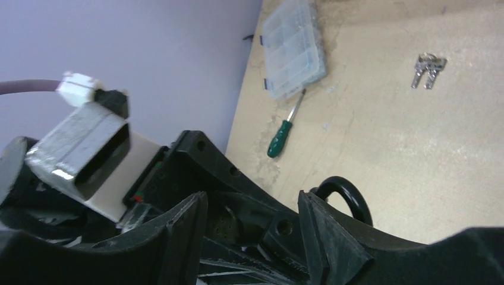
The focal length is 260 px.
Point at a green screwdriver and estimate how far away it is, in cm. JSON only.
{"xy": [277, 143], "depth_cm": 54.8}
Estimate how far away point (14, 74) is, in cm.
50.4
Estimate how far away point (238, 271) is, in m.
0.184
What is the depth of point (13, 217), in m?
0.181
